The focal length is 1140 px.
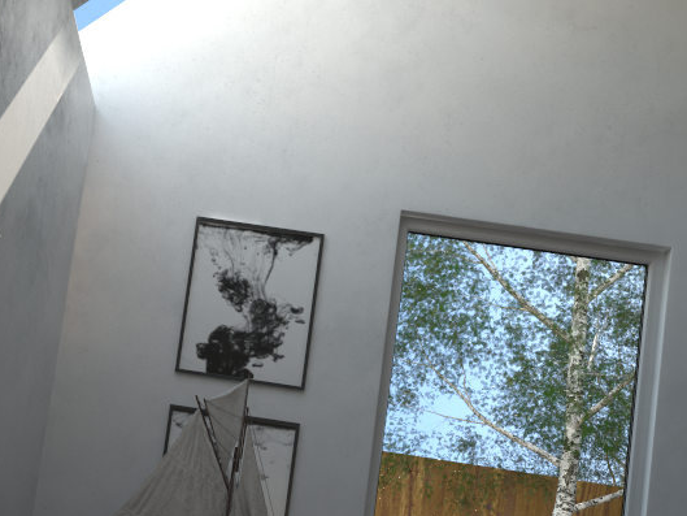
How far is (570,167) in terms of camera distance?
4434 millimetres

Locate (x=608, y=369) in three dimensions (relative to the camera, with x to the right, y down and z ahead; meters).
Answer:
(0.95, 0.42, 4.38)

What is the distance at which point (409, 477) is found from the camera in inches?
165

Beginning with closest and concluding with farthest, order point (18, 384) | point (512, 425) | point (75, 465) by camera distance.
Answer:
point (18, 384) < point (75, 465) < point (512, 425)

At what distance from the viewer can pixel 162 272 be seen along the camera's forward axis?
13.6 ft

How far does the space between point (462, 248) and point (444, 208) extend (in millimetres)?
179

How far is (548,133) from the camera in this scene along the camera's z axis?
445cm

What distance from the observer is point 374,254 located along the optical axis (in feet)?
14.0

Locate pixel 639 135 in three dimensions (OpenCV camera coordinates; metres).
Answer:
(1.07, -0.43, 4.49)

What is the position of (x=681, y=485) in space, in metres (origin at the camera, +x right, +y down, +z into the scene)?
(1.17, 0.81, 4.23)

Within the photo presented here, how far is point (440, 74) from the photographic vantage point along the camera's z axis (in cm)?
445

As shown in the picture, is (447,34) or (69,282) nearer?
(69,282)

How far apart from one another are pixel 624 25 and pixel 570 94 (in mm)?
335

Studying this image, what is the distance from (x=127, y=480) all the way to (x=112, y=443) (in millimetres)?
143

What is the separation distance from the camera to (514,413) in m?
4.30

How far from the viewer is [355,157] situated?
4337 millimetres

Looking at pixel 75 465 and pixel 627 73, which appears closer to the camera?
pixel 75 465

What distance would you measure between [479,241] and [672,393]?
863 mm

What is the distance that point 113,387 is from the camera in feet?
13.2

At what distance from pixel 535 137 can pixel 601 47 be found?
43cm

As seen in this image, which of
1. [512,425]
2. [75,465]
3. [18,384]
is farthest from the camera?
[512,425]

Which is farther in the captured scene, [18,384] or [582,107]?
[582,107]

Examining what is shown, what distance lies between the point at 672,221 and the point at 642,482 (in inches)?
37.6
